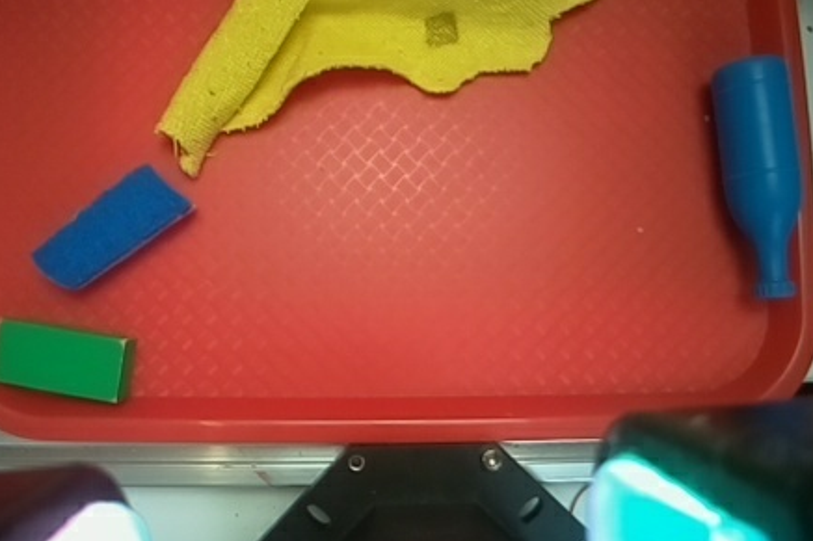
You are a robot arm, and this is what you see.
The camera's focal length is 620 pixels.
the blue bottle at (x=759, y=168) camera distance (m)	0.293
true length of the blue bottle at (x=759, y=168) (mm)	121
